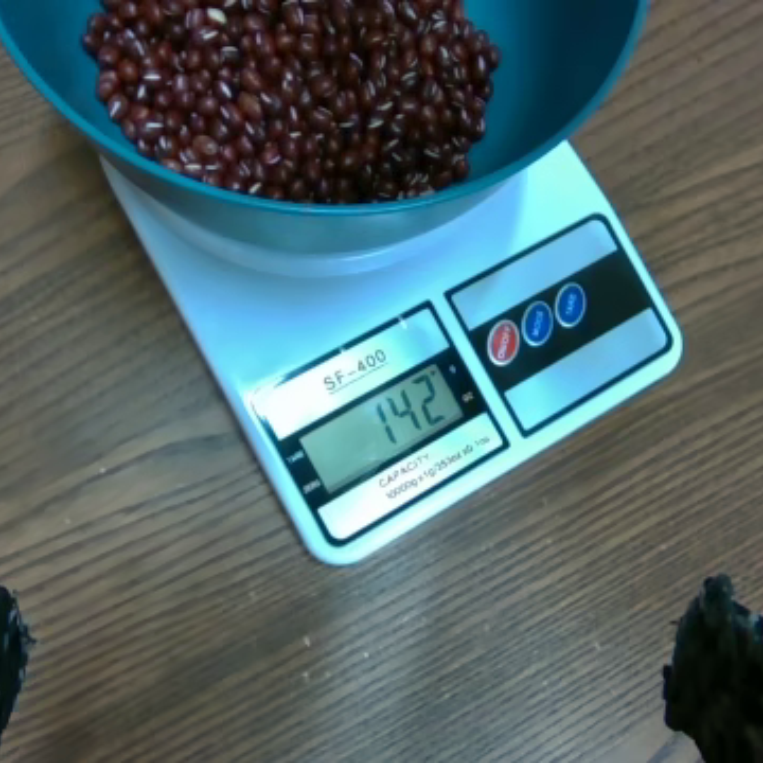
what move, relative to the hand itself, reaches the blue bowl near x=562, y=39
Answer in centimeters. Count right and down and forward as positive.
=> 6, -7, 16
How far in the gripper's pointing direction does the white scale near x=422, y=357 lie beyond the fingertips (centimeters)?
=> 14
How far ahead of your fingertips is the display, counting only the way the gripper faces (centimeters)?
=> 13
Determine whether the gripper is lined up with the display to a tolerance of 2.1 centimetres.
=> No
From the jaws, how far left or right is the white scale (centimeters)? Use signs: + is right.
=> 2
